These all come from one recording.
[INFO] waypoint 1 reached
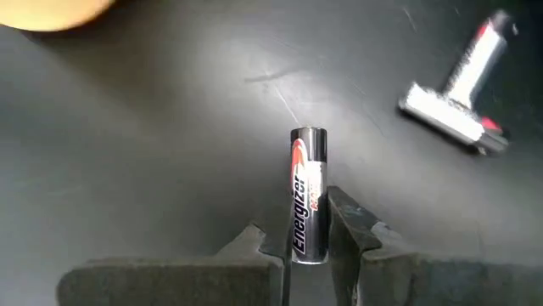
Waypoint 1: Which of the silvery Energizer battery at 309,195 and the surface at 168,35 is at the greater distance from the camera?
surface at 168,35

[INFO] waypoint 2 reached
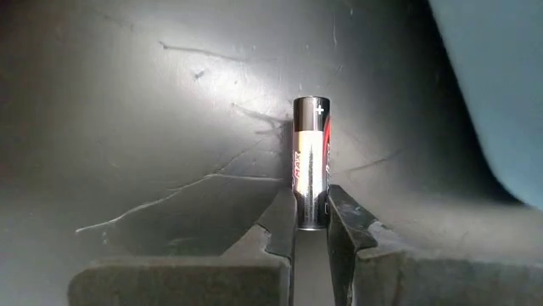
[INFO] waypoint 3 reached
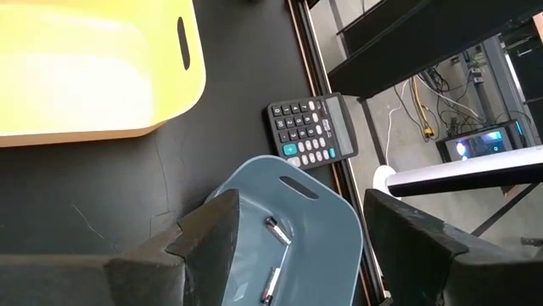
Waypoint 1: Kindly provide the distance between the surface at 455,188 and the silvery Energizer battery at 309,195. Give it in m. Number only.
0.09

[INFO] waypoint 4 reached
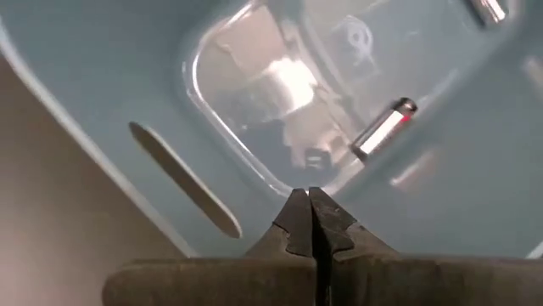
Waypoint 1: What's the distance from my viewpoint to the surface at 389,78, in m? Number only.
0.14

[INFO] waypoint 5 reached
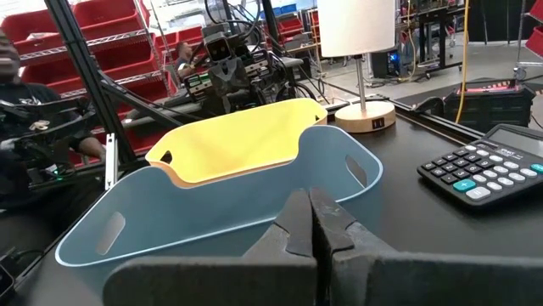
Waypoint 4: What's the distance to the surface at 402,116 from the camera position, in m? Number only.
0.21

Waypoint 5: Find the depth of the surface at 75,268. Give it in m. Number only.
0.19

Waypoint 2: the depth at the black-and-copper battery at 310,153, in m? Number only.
0.11

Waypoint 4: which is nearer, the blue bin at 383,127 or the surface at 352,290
surface at 352,290

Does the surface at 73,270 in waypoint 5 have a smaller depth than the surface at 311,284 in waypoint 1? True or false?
False.

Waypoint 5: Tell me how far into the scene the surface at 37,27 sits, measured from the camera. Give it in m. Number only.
1.88

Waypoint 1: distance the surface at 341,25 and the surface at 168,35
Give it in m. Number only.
0.09

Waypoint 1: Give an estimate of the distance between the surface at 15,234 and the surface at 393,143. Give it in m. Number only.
0.20

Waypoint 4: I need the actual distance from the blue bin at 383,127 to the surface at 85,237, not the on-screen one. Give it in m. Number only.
0.24

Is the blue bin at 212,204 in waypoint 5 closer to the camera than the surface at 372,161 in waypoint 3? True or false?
True.

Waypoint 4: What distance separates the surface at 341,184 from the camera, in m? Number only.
0.21

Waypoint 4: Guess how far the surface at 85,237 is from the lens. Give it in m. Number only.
0.20

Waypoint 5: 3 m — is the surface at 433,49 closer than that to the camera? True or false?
False.

